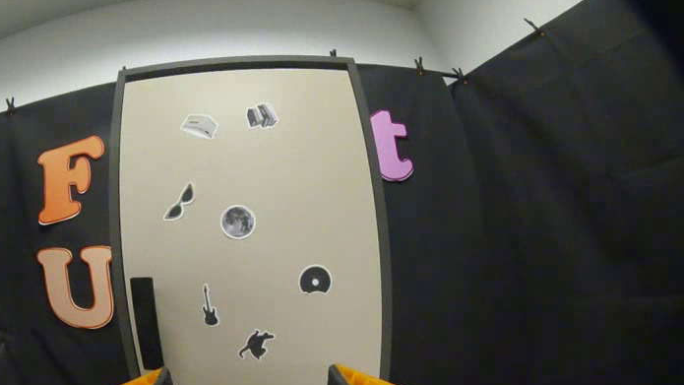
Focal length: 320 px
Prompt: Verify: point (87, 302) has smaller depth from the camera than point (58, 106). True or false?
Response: true

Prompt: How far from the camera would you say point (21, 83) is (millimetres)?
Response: approximately 843 millimetres

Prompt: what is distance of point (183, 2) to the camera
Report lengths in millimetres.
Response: approximately 1197 millimetres

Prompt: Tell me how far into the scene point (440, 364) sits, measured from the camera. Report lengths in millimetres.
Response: approximately 920 millimetres

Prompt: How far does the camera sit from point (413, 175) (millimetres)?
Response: approximately 1056 millimetres

